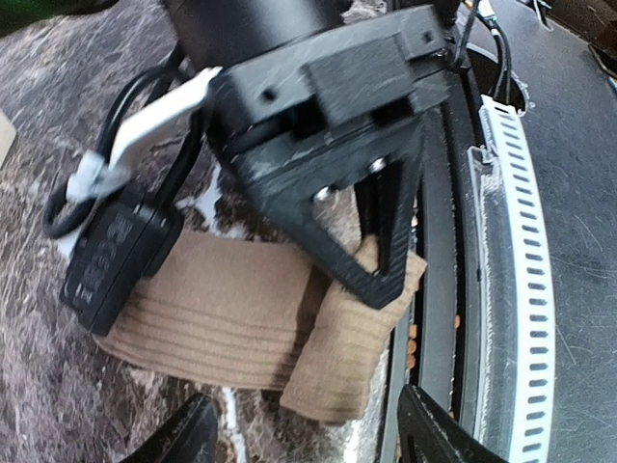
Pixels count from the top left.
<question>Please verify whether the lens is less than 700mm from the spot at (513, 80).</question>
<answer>Yes.</answer>
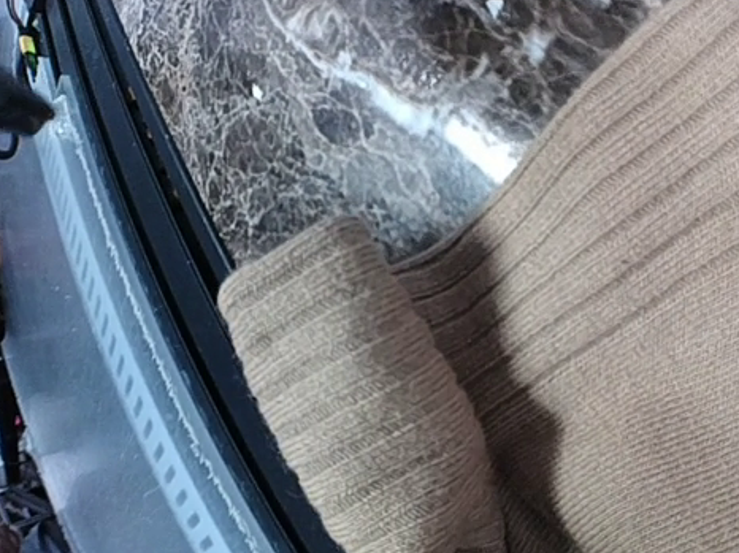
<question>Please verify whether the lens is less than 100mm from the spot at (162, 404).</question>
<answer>No.</answer>
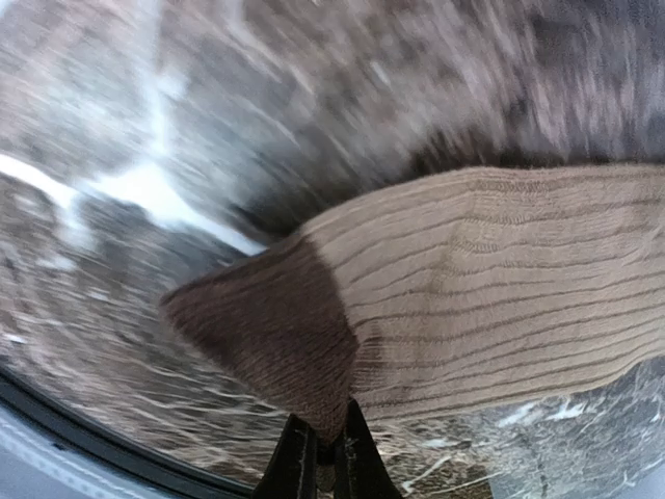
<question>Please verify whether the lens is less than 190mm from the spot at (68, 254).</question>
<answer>Yes.</answer>
